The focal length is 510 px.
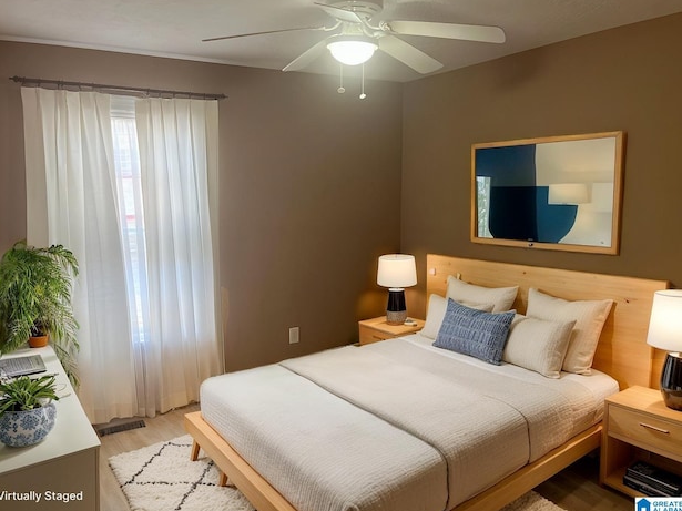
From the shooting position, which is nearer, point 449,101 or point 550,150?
point 550,150

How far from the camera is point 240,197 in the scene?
398 cm

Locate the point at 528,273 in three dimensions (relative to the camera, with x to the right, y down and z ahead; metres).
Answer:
(1.34, 0.13, 3.70)

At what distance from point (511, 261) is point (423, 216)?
1.01 meters

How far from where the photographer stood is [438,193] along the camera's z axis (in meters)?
4.44

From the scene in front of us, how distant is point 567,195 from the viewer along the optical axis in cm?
345

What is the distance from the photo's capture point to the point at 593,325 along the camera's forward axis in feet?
10.4

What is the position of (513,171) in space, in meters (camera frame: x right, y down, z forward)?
(1.27, -0.62, 3.78)

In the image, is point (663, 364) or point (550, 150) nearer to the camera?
point (663, 364)

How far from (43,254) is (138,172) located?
2.62ft

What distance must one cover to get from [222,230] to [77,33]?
158 cm

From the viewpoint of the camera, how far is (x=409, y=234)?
4.79m

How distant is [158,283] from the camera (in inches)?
143

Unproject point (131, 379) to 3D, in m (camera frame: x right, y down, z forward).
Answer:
(-1.48, 0.87, 3.62)

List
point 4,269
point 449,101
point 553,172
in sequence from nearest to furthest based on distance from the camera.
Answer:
point 4,269 → point 553,172 → point 449,101

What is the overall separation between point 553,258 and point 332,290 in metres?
1.86

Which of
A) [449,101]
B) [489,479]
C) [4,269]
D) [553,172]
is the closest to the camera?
[489,479]

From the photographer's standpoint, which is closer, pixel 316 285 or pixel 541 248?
pixel 541 248

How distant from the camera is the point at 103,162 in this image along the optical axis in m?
3.38

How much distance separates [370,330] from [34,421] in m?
2.77

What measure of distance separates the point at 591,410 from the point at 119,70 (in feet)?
11.9

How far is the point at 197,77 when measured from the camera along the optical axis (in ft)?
12.2

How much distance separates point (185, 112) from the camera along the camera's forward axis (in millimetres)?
3634
